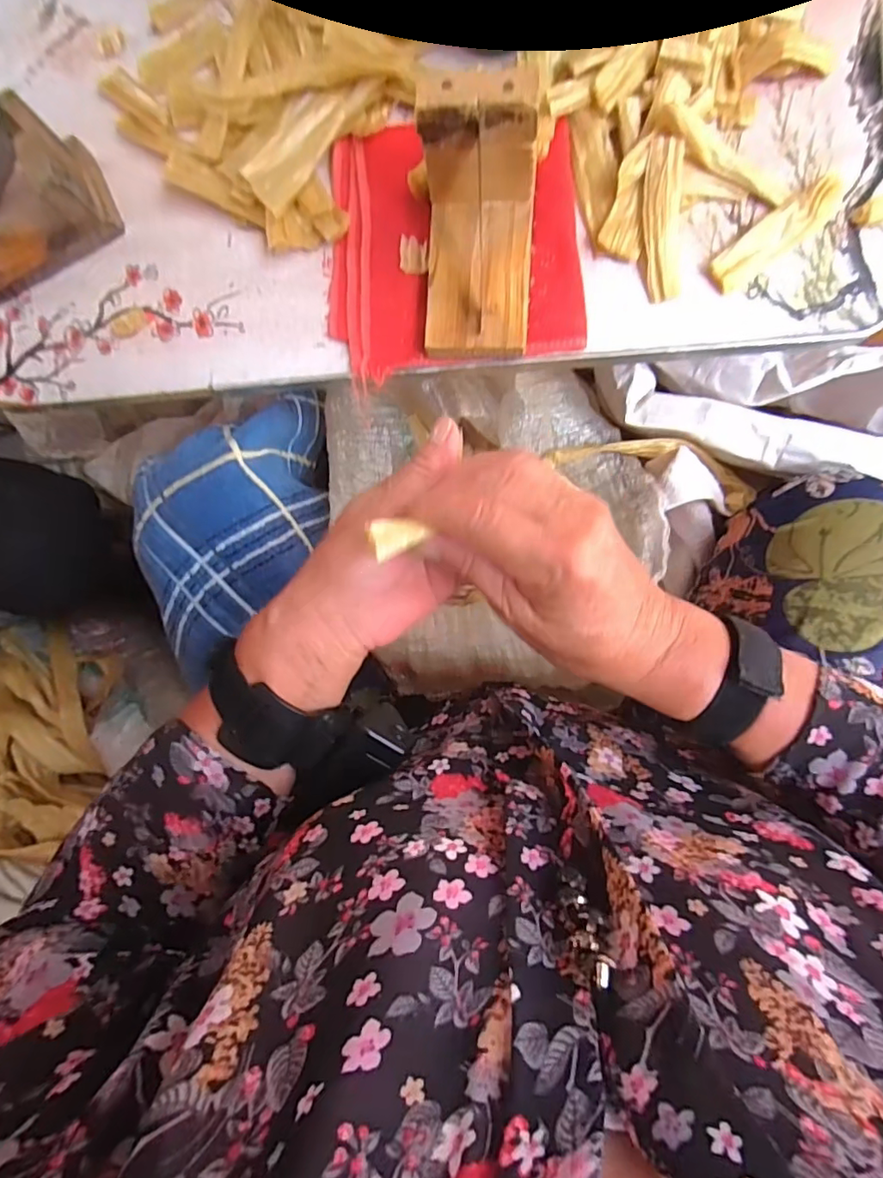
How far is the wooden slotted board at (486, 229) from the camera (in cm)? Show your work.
Opposite edges: (477, 69), (477, 357)
True size ≈ 15.6 cm
Apparent size = 357 - 69 = 288 px
Focal length ≈ 540 px
Depth = focal length × true size / apparent size = 540 × 15.6 / 288 = 29.2 cm
